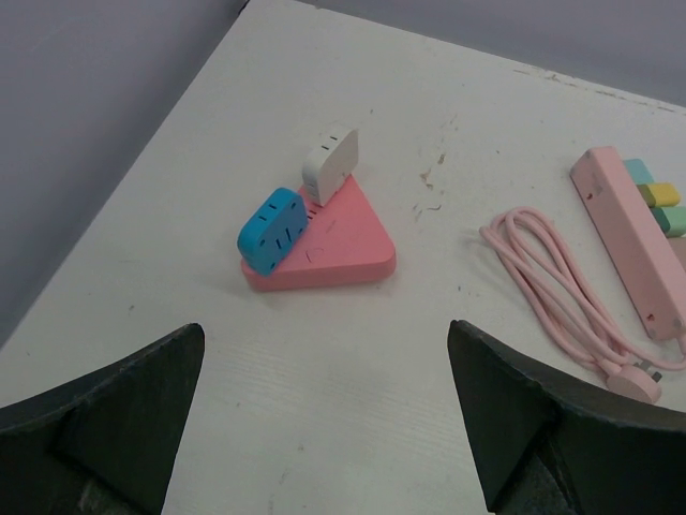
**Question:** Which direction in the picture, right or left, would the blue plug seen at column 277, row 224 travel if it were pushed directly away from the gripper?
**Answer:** Left

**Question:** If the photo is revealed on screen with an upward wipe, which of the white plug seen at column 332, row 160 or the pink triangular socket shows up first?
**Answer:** The pink triangular socket

